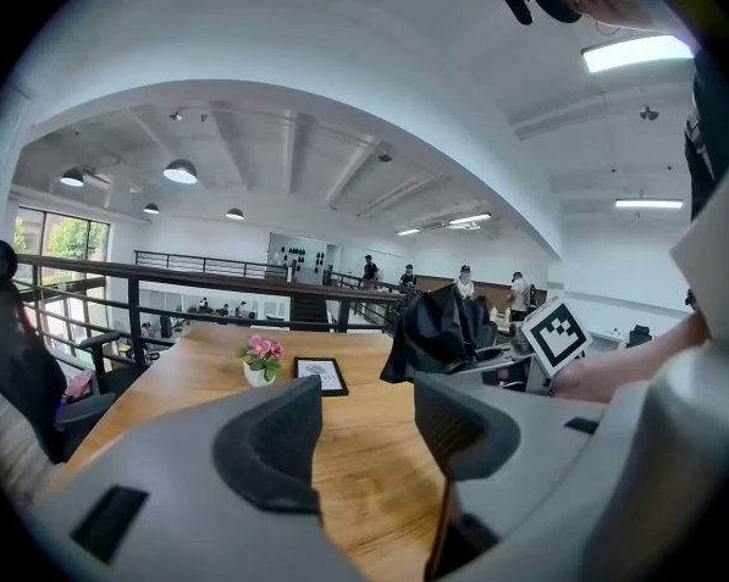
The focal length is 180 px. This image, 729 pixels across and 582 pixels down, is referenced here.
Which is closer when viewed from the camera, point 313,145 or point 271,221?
point 313,145

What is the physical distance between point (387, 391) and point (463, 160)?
1.805 m

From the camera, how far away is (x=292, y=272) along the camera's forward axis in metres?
5.428

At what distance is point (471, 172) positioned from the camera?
1323 millimetres

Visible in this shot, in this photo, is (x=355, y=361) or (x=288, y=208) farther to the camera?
(x=288, y=208)

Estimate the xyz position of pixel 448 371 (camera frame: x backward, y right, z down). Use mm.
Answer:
(-200, 101, 97)

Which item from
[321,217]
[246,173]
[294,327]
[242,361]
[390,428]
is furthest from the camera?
[321,217]

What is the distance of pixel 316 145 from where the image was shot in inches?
125.32

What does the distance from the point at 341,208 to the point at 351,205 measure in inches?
12.92

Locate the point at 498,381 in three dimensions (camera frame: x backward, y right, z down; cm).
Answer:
(-18.1, 16.2, 11.0)

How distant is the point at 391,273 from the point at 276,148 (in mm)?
4753

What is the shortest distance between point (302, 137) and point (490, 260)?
559.4cm

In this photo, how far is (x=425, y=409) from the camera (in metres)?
0.081

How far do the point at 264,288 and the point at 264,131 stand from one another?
12.724ft

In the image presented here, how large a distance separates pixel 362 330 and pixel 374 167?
3873 mm

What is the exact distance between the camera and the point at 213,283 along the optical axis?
2.519 feet

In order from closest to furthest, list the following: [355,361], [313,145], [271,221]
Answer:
[355,361], [313,145], [271,221]

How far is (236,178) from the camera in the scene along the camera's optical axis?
13.756ft

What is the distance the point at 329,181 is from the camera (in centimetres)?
461.6

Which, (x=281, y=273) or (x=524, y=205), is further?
(x=281, y=273)

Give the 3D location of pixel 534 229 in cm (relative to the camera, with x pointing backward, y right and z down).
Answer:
(-200.4, 243.1, -86.6)

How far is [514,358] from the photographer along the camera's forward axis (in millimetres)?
185

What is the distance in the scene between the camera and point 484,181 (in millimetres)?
1401
